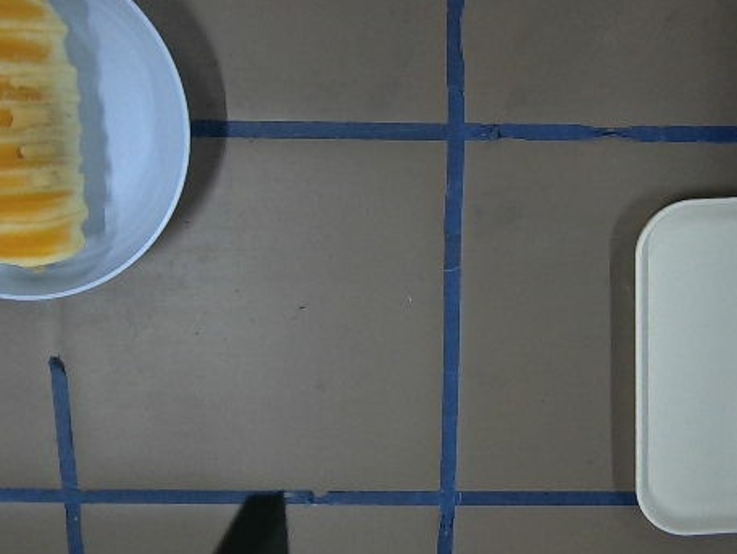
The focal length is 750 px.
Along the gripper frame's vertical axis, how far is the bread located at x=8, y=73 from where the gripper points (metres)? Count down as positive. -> -0.115
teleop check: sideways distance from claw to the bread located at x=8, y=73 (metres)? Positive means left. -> +0.246
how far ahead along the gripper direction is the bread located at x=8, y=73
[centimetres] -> 24.4
